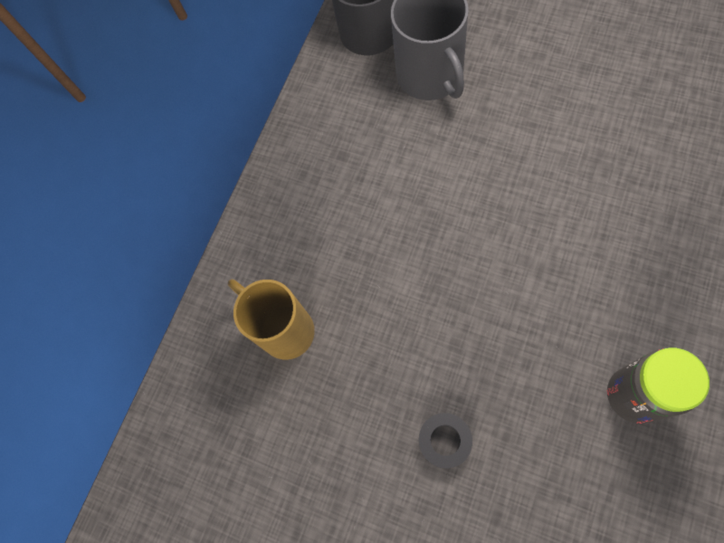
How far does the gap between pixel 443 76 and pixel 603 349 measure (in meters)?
0.38

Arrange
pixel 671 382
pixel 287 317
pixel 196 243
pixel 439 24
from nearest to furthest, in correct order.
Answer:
pixel 671 382
pixel 287 317
pixel 439 24
pixel 196 243

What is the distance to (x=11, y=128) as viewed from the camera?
5.808 feet

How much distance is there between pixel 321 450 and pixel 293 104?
0.45m

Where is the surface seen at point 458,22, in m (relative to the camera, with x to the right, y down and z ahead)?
(0.120, -0.310, 0.770)

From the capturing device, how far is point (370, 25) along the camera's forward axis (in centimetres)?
79.3

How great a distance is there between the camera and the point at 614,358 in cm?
68.9

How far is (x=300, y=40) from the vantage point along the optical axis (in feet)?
5.76

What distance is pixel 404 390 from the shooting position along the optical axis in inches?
27.70

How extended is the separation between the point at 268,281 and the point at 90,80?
144.8 centimetres

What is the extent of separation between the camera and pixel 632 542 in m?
0.63

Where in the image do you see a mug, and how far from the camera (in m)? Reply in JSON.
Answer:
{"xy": [430, 58], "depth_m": 0.734}

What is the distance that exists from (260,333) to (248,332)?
6.4 cm

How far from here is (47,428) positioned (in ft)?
4.87

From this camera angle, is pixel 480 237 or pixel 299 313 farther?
pixel 480 237

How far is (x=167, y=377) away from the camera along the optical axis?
738 mm

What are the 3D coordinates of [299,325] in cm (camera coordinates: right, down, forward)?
(-6.7, 5.7, 65.7)

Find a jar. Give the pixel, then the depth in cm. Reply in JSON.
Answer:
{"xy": [658, 385], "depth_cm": 55.8}

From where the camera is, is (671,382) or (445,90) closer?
(671,382)
